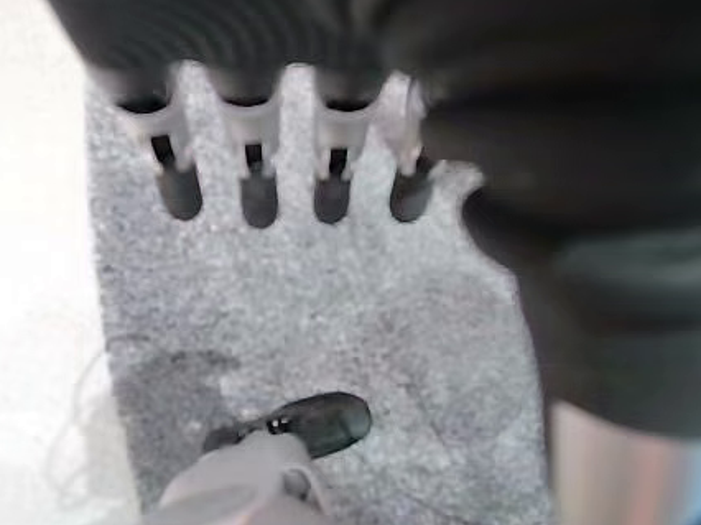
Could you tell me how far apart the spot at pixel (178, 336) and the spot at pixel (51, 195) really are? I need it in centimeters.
22.4 cm
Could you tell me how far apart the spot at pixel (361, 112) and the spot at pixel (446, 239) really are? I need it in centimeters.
59.4 cm
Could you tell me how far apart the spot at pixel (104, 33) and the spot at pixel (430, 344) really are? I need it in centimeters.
60.1 cm
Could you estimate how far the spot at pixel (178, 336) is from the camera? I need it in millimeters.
580 mm
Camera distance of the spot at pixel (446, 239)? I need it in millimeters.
695 mm
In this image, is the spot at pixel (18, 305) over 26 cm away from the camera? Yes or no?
Yes
